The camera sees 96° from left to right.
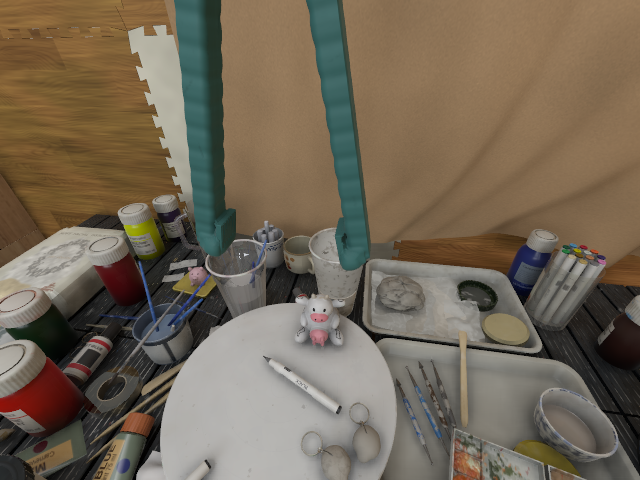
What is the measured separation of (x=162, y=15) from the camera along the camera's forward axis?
558 millimetres

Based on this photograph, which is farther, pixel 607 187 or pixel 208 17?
pixel 607 187

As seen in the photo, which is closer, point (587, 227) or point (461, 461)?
point (461, 461)

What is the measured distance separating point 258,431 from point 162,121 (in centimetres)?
68.4

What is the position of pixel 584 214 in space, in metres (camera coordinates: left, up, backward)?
(-0.550, 0.053, -0.596)

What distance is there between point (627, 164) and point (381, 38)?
50.5cm

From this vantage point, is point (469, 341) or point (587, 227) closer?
point (469, 341)

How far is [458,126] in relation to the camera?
540mm

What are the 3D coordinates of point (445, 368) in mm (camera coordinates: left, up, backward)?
(-197, -202, -450)

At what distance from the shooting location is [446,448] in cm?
35.9

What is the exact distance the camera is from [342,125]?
0.737 feet

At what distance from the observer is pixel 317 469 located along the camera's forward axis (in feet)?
0.992

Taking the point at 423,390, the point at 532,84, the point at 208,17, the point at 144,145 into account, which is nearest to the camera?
the point at 208,17

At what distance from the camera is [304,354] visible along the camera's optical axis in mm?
413

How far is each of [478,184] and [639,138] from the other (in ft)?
0.839

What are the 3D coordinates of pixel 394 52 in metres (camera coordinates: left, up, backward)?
(-0.131, 0.329, -0.503)

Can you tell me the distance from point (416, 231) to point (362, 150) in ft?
0.766

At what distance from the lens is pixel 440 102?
1.729ft

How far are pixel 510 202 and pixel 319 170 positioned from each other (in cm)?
41.7

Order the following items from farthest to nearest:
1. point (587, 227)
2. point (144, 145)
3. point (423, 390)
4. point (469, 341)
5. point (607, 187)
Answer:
point (144, 145)
point (587, 227)
point (607, 187)
point (469, 341)
point (423, 390)

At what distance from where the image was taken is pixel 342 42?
0.642 ft

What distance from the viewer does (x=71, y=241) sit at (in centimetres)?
63.4

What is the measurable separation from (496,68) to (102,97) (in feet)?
2.725
